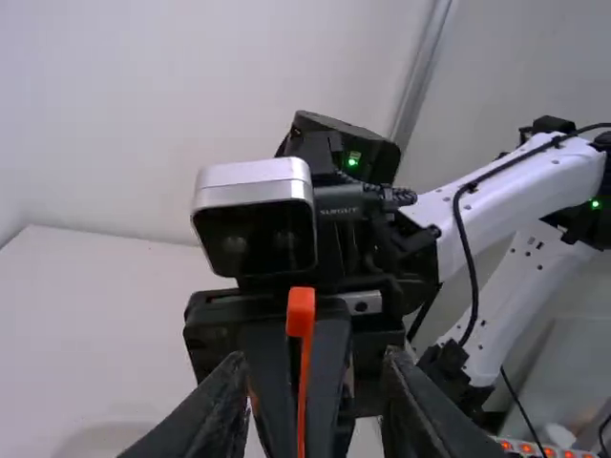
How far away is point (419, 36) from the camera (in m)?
0.808

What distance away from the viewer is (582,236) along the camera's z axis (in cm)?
36.7

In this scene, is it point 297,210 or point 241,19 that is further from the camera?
point 241,19

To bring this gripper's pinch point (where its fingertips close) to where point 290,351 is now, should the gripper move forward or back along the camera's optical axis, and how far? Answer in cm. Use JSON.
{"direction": "forward", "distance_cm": 5.0}

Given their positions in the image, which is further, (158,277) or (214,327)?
(158,277)

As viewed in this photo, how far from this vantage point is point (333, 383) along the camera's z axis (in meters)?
0.133

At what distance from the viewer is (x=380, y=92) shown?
33.38 inches

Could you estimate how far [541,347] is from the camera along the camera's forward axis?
4.229ft

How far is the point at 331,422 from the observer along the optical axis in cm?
12.4

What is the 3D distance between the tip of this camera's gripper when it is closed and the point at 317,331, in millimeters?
55

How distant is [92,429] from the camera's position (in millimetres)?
423

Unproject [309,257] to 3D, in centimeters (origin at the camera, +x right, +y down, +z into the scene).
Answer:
(-0.2, 1.0, 15.1)

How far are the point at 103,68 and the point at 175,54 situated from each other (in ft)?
0.456

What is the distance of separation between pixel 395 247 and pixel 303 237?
14.4 cm

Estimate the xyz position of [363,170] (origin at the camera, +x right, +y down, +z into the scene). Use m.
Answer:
(0.031, -0.038, 0.230)

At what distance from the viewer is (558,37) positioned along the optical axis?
809 millimetres

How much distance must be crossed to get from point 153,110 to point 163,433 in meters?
0.828

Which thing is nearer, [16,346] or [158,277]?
[16,346]

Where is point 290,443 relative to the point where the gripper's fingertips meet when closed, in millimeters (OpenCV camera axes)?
(-8, 33, 23)

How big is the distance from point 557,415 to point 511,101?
4.136 ft

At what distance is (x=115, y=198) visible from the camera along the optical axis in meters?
0.841

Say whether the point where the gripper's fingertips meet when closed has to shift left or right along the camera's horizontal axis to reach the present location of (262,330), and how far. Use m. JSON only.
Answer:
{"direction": "left", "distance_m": 0.021}

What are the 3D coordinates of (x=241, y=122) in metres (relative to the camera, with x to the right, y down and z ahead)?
(-0.159, -0.241, 0.816)

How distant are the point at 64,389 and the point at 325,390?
523mm

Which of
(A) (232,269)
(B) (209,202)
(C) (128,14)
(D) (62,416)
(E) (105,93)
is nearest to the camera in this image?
(B) (209,202)

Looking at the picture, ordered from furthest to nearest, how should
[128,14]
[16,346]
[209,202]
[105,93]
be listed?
[105,93] → [128,14] → [16,346] → [209,202]

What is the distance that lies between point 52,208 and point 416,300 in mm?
863
